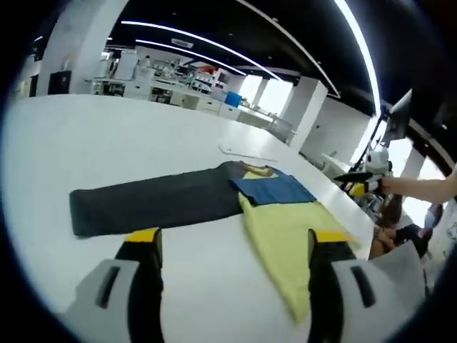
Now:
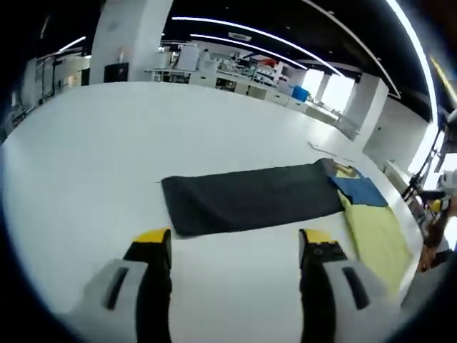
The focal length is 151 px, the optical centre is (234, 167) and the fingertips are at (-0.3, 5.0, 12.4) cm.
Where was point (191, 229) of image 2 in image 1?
[85, 232]
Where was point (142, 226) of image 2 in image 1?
[47, 236]
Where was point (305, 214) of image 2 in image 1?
[197, 218]
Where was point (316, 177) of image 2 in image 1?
[217, 181]
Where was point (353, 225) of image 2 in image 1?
[253, 227]
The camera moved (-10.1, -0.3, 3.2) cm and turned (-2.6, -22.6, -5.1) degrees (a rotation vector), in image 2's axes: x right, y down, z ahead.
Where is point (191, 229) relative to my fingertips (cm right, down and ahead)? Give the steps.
Match in image 1: (85, 232)
Lens distortion: too large to triangulate
Depth: about 15.1 cm
Right of the camera: about -4.7 cm
Down from the camera: about 6.7 cm
Offset = (right, down, depth) - fingertips = (-4.7, 6.7, 15.1) - (-0.3, 5.0, 12.4) = (-4.4, 1.7, 2.7) cm
Between the fingers? no
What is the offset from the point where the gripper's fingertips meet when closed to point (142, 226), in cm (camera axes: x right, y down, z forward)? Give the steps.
Match in image 1: (47, 236)
Lens distortion: too large to triangulate
Depth: about 13.4 cm
Right of the camera: about -10.1 cm
Down from the camera: about 6.4 cm
Offset = (right, down, depth) - fingertips = (-10.1, 6.4, 13.4) - (-0.3, 5.0, 12.4) = (-9.8, 1.4, 1.0) cm
Between the fingers? no
